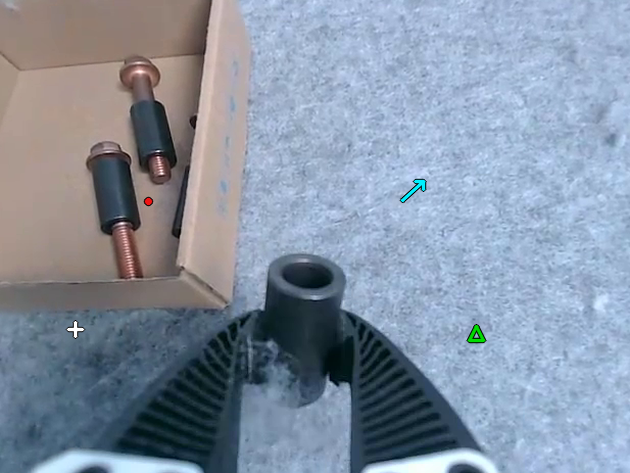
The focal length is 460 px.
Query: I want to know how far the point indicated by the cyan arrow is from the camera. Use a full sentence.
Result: The z-distance from the camera to the point indicated by the cyan arrow is 22.1 cm.
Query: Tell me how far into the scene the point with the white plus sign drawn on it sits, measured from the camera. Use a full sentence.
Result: The estimated depth of the point with the white plus sign drawn on it from the camera is 21.6 cm.
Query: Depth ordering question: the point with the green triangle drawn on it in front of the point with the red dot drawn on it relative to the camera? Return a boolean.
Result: true
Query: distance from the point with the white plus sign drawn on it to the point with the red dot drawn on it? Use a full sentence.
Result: In the real scene, the point with the white plus sign drawn on it and the point with the red dot drawn on it are separated by 6.9 cm, point to point.
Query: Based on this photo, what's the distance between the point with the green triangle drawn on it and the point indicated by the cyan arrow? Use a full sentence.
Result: The distance from the point with the green triangle drawn on it to the point indicated by the cyan arrow is 7.5 cm.
